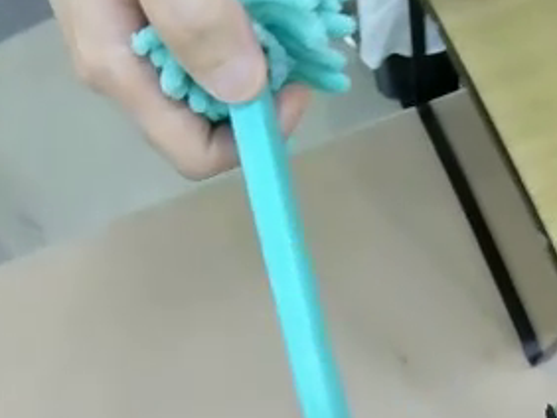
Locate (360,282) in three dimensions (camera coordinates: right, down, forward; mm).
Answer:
(55, 50, 480)

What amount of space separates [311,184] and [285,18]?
32.5 centimetres

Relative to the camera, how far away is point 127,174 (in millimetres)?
1591

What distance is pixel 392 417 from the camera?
1.450 feet

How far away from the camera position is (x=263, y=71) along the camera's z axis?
186 millimetres

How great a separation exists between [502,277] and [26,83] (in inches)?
61.95

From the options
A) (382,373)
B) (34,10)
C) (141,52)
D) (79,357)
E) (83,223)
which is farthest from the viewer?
(34,10)

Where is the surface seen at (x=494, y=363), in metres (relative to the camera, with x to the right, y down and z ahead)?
(0.139, 0.100, 0.441)

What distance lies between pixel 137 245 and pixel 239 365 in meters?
0.122

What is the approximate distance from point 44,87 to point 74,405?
55.42 inches

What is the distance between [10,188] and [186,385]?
51.98 inches

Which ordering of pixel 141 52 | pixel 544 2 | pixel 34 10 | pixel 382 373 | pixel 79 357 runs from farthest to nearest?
pixel 34 10, pixel 79 357, pixel 382 373, pixel 544 2, pixel 141 52

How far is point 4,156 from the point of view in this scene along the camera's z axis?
5.550ft

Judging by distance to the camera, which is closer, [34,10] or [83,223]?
[83,223]

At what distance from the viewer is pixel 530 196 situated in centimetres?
31.2

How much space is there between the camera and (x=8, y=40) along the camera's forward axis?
1.851 m

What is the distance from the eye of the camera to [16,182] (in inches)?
65.11

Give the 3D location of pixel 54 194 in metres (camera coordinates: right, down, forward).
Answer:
(-0.521, -0.036, 1.617)

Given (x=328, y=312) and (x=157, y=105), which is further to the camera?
(x=328, y=312)

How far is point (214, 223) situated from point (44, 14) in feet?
5.101

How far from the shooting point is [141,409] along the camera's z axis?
1.573ft

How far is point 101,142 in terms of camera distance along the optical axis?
164.1cm
